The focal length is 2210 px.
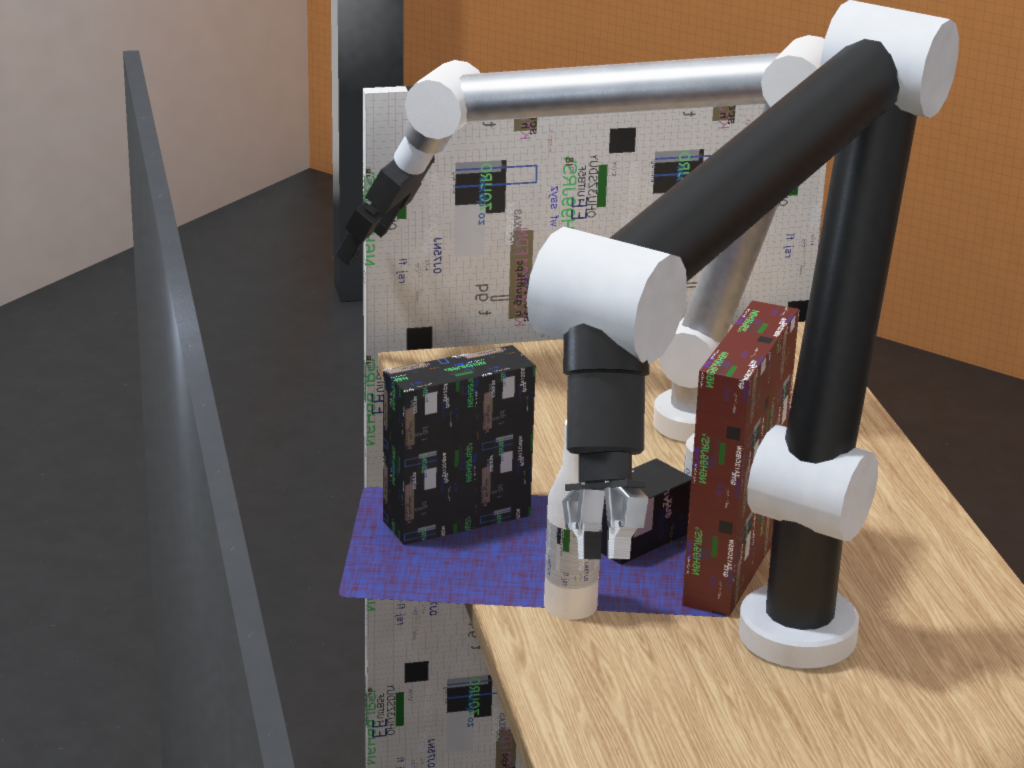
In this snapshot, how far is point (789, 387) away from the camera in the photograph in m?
2.53

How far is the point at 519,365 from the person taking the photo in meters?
2.56

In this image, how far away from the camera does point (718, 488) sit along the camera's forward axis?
2.40 metres

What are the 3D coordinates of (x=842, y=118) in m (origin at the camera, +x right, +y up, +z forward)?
(0.315, 0.253, 2.106)

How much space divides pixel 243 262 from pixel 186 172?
1.064 ft

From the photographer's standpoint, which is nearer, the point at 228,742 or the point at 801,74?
the point at 228,742

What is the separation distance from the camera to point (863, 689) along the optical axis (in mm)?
2350

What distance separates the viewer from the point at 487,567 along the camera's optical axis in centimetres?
254.8

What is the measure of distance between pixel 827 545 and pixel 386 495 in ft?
1.81

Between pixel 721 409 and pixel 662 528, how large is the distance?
272 millimetres

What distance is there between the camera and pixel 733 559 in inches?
95.83

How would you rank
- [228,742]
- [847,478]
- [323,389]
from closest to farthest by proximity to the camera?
[228,742] → [847,478] → [323,389]

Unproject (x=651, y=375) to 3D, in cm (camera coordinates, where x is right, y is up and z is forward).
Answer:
(18.9, 1.2, 300.0)

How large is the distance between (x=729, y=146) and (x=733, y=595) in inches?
24.30

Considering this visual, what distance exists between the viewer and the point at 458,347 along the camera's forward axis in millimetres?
3062

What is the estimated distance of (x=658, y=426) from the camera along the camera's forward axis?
112.05 inches

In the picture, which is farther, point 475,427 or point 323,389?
point 323,389

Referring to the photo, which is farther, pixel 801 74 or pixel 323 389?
pixel 323 389

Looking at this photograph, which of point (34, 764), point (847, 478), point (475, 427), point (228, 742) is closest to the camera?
point (228, 742)

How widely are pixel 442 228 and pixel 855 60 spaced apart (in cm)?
98.4

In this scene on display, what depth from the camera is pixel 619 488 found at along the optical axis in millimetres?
1894

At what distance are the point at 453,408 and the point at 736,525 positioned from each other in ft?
1.18

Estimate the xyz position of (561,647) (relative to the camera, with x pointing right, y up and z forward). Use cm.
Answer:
(5.4, -28.7, 240.6)
